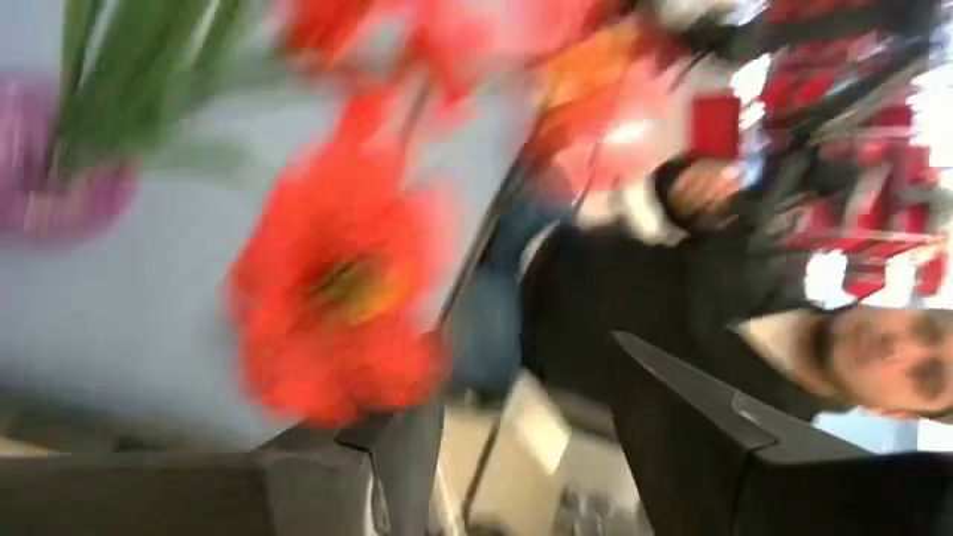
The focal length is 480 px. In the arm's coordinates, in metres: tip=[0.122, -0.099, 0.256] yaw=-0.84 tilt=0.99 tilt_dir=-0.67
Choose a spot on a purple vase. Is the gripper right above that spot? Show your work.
Purple vase: at (48, 213)
Spot straight below the gripper: (87, 253)
Offset right in the image: about -0.013 m
Offset up in the image: about 0.023 m
Image right, in the arm's axes = (cos(yaw), sin(yaw)) = (cos(-0.84), sin(-0.84)) = (0.667, -0.745)
Image up, in the arm's axes = (-sin(yaw), cos(yaw)) = (0.745, 0.667)
Move = offset right * image right + offset up * image up = -0.013 * (0.667, -0.745) + 0.023 * (0.745, 0.667) = (0.008, 0.025) m
Goal = tip + move = (0.122, -0.099) + (0.008, 0.025) = (0.130, -0.074) m
Length of the move = sqrt(0.008^2 + 0.025^2) = 0.026 m
Lined up (within 0.02 m)? 0.026 >= 0.02, so no
